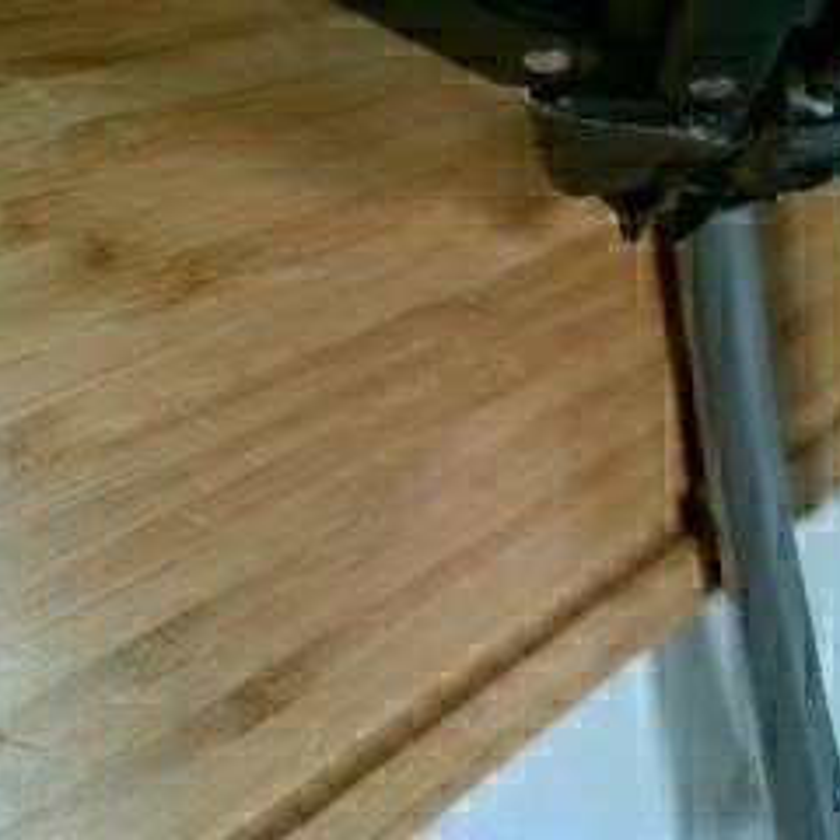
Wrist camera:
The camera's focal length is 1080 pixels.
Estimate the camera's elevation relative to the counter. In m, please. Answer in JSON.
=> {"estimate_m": 0.176}
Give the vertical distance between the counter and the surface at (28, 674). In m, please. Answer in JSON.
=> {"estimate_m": 0.017}
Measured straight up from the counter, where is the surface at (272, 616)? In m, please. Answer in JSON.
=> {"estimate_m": 0.017}
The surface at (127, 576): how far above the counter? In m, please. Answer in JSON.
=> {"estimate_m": 0.017}
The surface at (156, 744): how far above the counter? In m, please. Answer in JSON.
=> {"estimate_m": 0.017}
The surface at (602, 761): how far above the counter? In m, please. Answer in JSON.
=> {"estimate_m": 0.000}
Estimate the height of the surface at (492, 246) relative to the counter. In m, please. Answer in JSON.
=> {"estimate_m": 0.018}
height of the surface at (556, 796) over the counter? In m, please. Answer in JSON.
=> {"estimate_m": 0.000}
